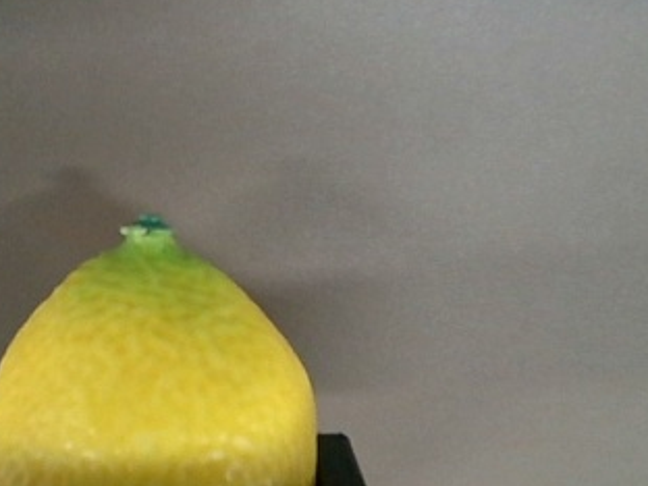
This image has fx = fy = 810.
the point at (474, 46)-the point at (561, 345) closer to camera	point at (474, 46)
distance between the point at (466, 198) and the point at (495, 32) (cm)	3.6
the point at (530, 283) depth value (cm)	19.4
